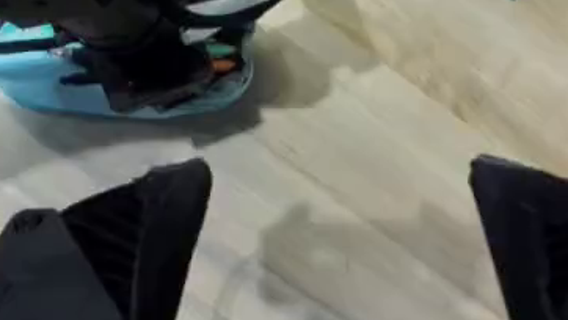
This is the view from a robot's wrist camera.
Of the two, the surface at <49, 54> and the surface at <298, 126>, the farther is the surface at <298, 126>.
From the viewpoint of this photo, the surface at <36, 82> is 499 millimetres away.
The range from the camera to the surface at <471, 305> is 541 millimetres.
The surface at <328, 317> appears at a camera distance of 540 millimetres.
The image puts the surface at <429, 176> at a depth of 548 millimetres.
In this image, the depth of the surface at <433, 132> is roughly 551 millimetres.
